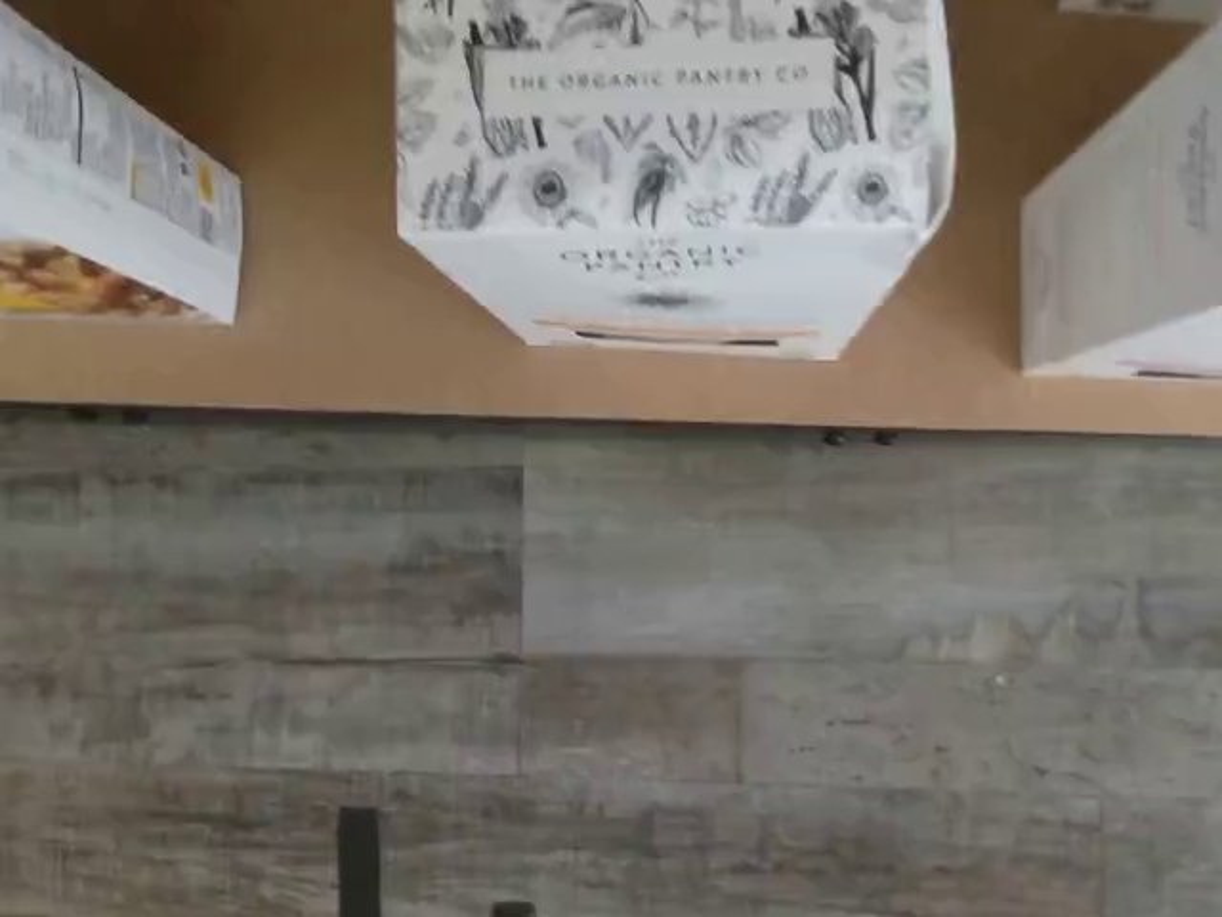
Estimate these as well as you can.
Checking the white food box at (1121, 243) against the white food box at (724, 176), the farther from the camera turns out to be the white food box at (1121, 243).
